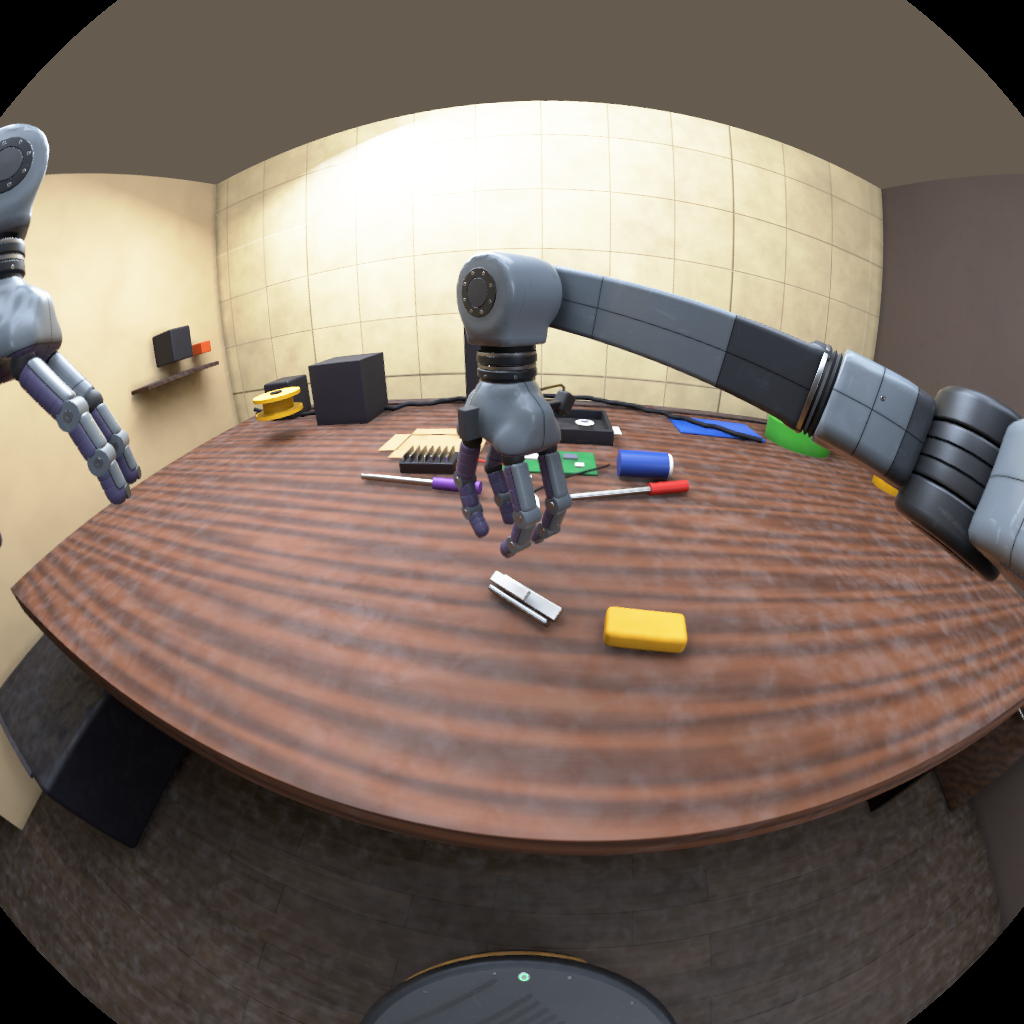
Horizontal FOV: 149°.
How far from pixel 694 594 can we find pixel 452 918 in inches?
37.72

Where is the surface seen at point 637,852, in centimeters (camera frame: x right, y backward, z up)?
(12.3, -26.5, -33.4)

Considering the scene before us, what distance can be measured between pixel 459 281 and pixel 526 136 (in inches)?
61.25

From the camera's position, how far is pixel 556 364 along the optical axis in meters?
1.608

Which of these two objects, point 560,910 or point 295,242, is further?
point 295,242

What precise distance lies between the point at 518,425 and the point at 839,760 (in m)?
0.494

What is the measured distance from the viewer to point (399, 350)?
1.639 meters

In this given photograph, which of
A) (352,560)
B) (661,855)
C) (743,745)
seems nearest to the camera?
(743,745)

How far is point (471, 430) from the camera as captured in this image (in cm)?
36.7

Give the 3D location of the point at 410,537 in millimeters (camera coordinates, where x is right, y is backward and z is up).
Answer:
(-170, -636, -43)

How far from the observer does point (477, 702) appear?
36.8 centimetres

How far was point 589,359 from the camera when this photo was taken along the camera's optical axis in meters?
1.580

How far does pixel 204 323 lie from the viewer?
1.463 metres

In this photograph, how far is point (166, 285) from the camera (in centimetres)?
112.9

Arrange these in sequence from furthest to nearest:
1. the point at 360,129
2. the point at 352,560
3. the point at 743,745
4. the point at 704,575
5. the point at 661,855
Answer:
the point at 360,129 > the point at 661,855 > the point at 352,560 > the point at 704,575 > the point at 743,745

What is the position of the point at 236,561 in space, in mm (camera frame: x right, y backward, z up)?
(-485, -564, -87)

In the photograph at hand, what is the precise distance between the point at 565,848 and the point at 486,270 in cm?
51.8

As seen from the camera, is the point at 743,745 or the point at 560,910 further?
the point at 560,910

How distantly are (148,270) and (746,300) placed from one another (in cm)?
276.6

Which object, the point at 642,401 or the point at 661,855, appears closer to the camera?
the point at 661,855

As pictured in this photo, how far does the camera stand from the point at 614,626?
423 millimetres

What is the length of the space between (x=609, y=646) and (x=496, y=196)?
5.566 ft

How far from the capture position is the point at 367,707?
0.354 metres
